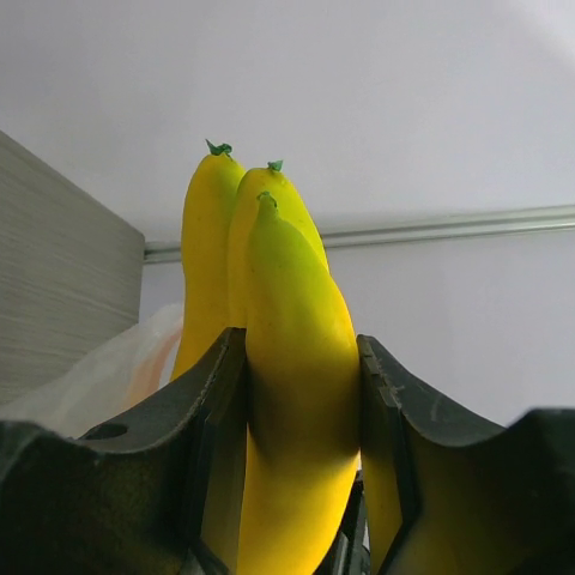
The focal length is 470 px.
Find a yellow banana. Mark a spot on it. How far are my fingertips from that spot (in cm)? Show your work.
Where the fingertips would meet: at (303, 347), depth ≈ 14.9 cm
Yellow banana: at (301, 336), depth ≈ 10.9 cm
Forward = object depth − fingertip depth = 10.9 − 14.9 = -4.0 cm
Right of the fingertips ≈ 0.0 cm
Down from the fingertips ≈ -0.8 cm
Distance = √(forward² + right² + down²) = √((-4.0)² + 0.0² + (-0.8)²) = 4.1 cm
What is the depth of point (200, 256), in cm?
14.6
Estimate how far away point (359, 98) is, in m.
0.47
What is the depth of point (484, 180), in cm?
64.1
